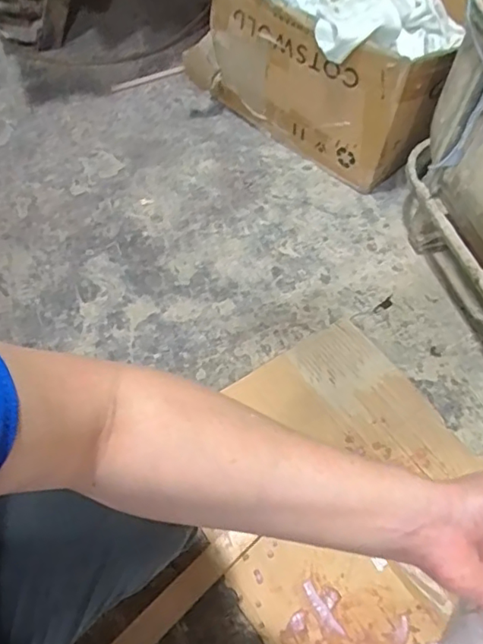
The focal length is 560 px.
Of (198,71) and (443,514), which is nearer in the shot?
(443,514)

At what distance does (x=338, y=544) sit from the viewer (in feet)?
1.09

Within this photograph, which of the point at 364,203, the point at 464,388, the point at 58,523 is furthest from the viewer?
the point at 364,203

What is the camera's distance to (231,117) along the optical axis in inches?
45.43

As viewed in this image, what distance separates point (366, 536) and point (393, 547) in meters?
0.02

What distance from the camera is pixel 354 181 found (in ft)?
3.38

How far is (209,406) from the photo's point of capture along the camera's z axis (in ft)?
1.05

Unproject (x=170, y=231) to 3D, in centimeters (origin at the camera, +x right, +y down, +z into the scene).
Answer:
(-12.4, -15.8, 96.7)

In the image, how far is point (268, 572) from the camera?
25.83 inches

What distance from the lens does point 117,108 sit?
1152 millimetres

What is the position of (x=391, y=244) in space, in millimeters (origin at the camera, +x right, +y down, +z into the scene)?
(259, -134, 974)

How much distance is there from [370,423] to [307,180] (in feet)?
1.65

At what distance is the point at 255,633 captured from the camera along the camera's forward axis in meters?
0.62

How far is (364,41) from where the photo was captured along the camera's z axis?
2.806ft

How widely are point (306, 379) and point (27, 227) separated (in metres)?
0.54

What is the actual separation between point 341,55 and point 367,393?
20.64 inches

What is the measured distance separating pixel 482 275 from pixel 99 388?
654 mm

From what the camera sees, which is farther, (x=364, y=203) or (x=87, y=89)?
(x=87, y=89)

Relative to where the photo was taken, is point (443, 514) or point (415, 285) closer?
point (443, 514)

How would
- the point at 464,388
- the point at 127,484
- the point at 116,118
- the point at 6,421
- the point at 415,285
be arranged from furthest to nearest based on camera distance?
the point at 116,118 → the point at 415,285 → the point at 464,388 → the point at 127,484 → the point at 6,421

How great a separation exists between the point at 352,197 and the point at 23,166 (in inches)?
24.24

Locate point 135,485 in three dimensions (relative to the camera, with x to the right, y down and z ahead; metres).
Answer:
(-0.059, 0.091, 0.306)

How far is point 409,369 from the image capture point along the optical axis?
82.7cm
